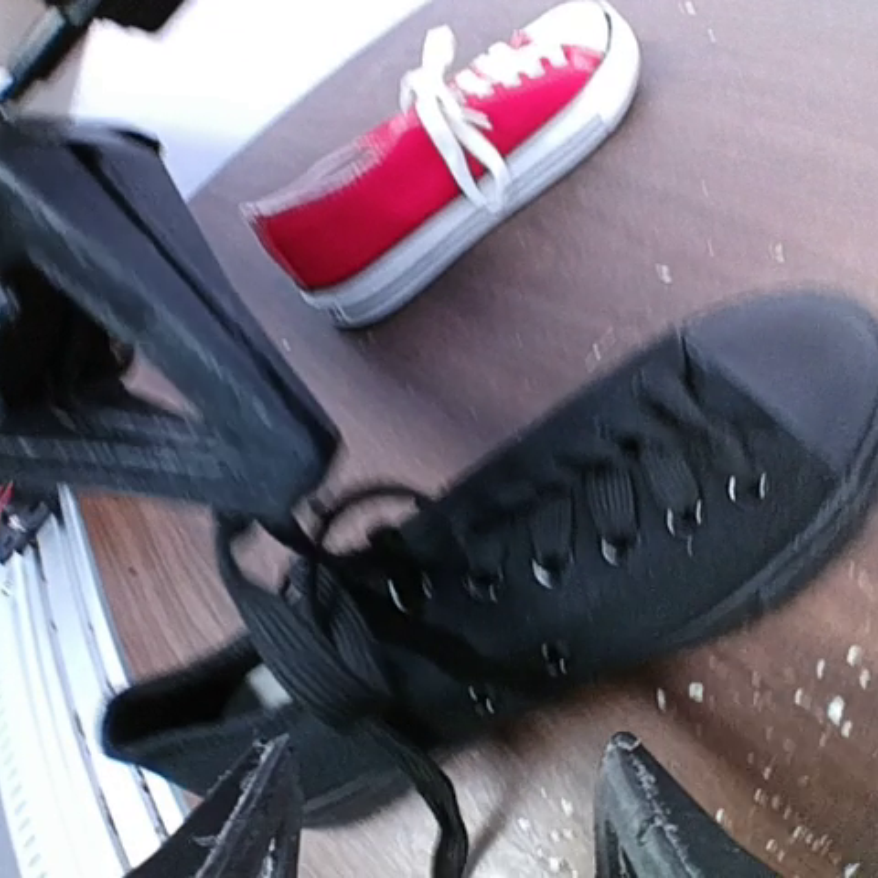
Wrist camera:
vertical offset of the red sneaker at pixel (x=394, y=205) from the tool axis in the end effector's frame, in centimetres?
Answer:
up 7.5
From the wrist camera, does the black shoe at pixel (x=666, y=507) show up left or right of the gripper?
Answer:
right
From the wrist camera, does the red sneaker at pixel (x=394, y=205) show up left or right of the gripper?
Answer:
left
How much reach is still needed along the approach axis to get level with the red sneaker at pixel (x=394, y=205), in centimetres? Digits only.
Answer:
22.4
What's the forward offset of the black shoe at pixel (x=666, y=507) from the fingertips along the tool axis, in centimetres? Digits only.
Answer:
5.3
